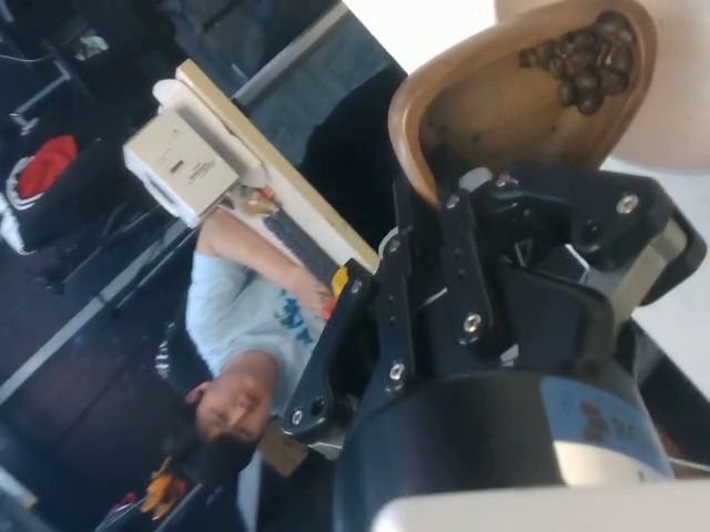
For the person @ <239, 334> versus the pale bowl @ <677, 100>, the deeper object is the person.
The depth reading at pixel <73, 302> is 357cm.
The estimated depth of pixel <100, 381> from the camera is 358cm.
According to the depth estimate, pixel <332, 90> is 211cm from the camera.
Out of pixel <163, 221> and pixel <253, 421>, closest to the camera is pixel <253, 421>.
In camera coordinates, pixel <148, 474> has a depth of 357cm.
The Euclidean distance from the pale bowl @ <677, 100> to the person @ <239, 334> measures 141cm.
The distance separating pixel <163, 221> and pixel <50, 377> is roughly 100cm.
